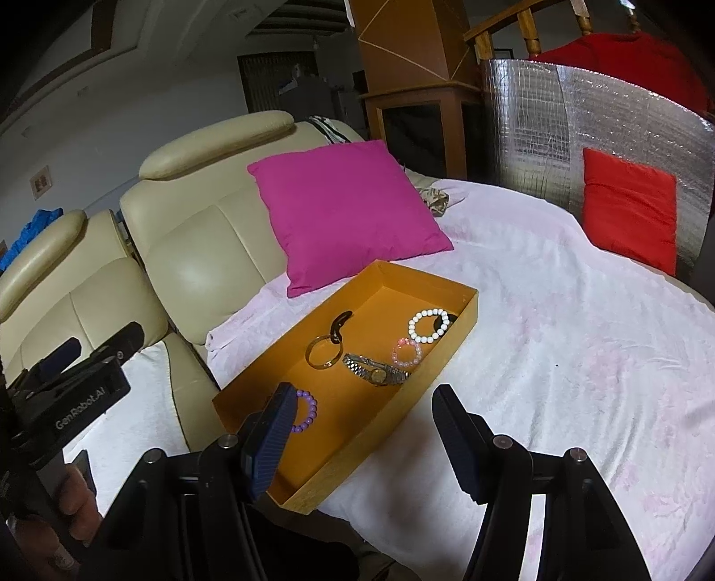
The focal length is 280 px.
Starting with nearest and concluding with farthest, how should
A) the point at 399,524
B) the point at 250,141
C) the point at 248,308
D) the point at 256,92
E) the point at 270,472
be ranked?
the point at 270,472 → the point at 399,524 → the point at 248,308 → the point at 250,141 → the point at 256,92

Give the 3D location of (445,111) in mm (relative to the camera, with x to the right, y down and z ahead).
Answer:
(299, -732, 754)

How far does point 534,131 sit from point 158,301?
1.403 meters

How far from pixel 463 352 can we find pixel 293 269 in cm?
37.7

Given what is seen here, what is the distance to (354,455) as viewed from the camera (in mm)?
269

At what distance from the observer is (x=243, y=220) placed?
1.943 feet

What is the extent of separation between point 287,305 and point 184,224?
1.171 feet

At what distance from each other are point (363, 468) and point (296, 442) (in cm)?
9.5

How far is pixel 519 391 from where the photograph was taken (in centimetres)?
30.3

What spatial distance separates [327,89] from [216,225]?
430.1 centimetres

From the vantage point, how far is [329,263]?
0.557 metres

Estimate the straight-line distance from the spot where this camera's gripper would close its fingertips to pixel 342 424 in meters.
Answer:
0.229

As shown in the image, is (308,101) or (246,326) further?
(308,101)

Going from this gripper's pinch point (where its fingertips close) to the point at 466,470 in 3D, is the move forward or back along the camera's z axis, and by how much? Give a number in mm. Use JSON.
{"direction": "back", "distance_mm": 56}

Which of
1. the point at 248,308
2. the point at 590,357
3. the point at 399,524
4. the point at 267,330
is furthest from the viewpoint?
the point at 248,308

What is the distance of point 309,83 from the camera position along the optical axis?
305.6 cm

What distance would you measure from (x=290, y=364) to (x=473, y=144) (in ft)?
3.365

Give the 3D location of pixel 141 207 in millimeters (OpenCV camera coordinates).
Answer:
(-597, -293, 524)

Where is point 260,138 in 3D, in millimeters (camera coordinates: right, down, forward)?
(-311, -544, 680)

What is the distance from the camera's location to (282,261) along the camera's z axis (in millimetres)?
627

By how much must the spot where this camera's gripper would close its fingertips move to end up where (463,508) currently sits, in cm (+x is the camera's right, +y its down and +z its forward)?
(10.3, 16.2, 9.0)

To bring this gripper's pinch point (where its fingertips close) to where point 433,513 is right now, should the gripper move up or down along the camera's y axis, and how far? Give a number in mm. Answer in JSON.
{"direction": "down", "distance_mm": 171}

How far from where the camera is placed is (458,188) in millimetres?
732

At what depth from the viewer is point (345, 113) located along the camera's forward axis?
3.723 meters

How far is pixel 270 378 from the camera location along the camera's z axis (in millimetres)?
403

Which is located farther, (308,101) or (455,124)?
(308,101)

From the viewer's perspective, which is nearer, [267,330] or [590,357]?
[590,357]
